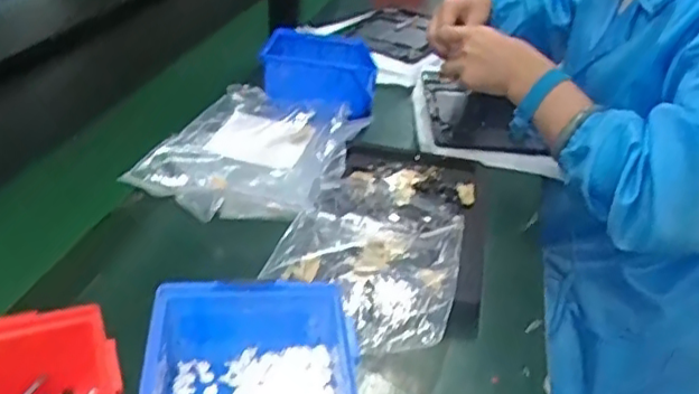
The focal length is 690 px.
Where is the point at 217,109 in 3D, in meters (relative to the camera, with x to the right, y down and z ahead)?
(-0.154, -0.103, 0.808)

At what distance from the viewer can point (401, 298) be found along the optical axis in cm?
53.6

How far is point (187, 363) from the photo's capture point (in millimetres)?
477

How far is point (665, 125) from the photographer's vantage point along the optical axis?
602 millimetres

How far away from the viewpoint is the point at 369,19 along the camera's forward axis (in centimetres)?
119.0

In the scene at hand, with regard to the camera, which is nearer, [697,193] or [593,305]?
[697,193]

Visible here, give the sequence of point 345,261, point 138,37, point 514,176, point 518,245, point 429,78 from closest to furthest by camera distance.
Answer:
point 345,261 → point 518,245 → point 514,176 → point 429,78 → point 138,37

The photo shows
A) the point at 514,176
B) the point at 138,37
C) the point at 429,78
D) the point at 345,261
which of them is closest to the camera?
the point at 345,261

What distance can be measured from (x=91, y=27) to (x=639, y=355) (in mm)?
1090

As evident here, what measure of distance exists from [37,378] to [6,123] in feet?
3.48

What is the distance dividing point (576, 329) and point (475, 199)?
235 millimetres

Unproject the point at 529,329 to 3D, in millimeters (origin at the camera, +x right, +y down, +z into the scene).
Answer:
(141, 104, 543)

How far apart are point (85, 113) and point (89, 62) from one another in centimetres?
10.1

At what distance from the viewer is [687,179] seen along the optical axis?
601 mm

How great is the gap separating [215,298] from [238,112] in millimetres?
371

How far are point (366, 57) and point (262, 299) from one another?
491 mm

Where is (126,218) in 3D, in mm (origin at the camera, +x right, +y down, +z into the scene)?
(-208, 20, 643)

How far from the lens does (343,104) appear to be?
0.81 metres

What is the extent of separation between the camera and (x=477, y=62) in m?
0.74

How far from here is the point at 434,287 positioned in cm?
55.3

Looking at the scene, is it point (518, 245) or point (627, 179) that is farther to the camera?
point (518, 245)

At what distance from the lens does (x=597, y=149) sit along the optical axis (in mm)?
644
